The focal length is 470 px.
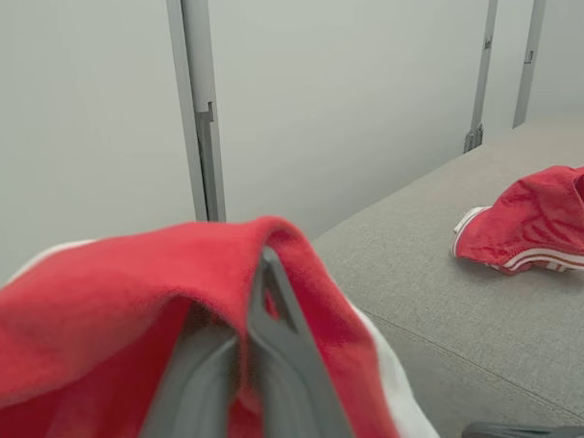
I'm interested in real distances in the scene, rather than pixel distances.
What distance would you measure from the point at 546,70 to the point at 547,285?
1.120m

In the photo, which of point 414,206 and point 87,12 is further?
point 414,206

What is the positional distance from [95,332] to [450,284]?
500mm

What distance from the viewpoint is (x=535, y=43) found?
1393mm

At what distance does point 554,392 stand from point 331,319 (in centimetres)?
39.9

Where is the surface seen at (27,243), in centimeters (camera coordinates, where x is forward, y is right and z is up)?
(61.2, -36.3, -3.4)

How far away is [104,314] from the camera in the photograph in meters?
0.087

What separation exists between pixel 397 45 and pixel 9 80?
2.897 feet

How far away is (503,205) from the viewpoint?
53.4cm

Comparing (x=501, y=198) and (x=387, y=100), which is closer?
(x=501, y=198)

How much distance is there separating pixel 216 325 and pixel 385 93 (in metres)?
1.172

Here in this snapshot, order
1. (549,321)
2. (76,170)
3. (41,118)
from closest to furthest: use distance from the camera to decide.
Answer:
1. (549,321)
2. (41,118)
3. (76,170)

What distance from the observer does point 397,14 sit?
110.6 cm

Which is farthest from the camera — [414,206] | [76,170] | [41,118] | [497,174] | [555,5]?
[555,5]

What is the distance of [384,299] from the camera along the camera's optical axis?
0.543 m

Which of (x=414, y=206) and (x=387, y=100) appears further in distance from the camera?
(x=387, y=100)

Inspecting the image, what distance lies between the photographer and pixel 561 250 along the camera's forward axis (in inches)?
19.76

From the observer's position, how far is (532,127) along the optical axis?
112.4 centimetres

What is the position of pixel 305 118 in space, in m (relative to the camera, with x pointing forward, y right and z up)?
(0.982, 0.028, 0.209)

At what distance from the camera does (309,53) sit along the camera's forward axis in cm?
92.9

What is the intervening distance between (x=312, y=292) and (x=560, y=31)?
1.536 meters

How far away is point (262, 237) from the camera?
0.329ft

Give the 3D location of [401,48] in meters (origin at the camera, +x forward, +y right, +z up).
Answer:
(1.165, 0.266, 0.415)
